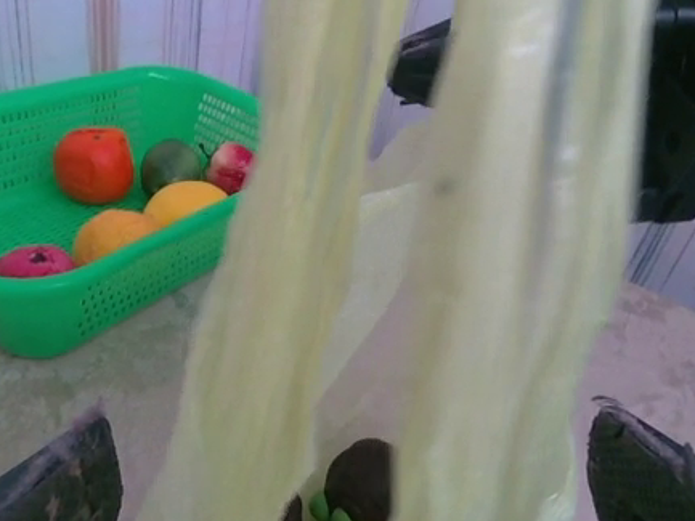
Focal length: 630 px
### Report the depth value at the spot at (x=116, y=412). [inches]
It's about 16.8in away.

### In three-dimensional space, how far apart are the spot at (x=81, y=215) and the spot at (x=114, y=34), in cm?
About 21.5cm, straight-line.

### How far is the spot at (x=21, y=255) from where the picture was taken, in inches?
It's roughly 17.2in from the lens.

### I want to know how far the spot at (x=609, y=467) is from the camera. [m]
Close to 0.093m.

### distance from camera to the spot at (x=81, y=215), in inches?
The depth is 23.2in.

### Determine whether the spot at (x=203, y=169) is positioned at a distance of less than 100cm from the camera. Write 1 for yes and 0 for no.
1

